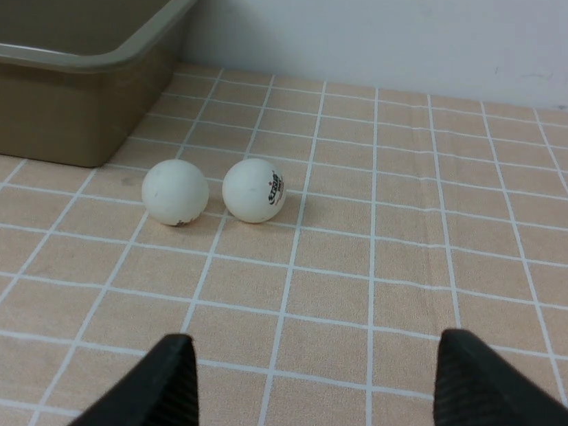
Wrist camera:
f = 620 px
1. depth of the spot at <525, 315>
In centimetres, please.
34.6
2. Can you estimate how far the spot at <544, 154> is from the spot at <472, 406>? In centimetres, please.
45.0
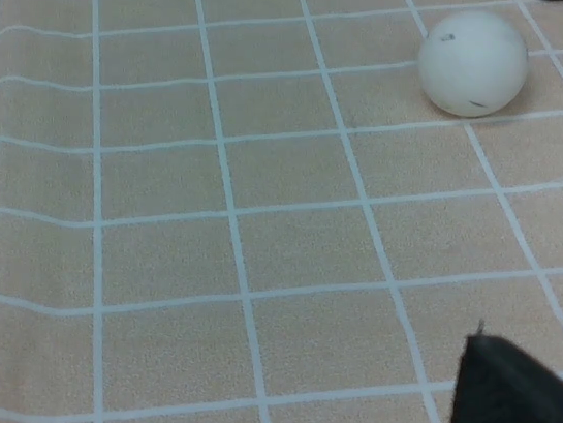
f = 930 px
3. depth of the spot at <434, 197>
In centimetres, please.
34.0
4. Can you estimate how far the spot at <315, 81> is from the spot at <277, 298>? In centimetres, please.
11.7
